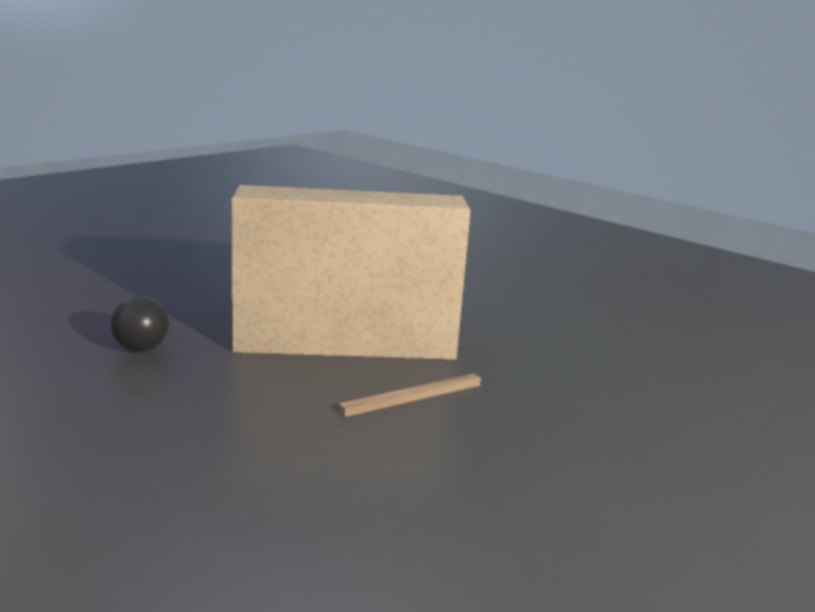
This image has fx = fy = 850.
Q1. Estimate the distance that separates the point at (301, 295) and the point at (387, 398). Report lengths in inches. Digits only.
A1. 4

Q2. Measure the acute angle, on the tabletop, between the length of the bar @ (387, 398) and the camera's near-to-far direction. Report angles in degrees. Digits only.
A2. 56

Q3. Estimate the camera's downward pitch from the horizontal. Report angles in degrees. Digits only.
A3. 21

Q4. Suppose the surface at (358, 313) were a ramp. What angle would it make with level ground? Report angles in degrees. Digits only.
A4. 90

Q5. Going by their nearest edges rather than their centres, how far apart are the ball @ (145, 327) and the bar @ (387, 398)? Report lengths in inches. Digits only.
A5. 6

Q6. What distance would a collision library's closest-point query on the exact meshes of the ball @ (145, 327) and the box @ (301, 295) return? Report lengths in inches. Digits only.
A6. 2

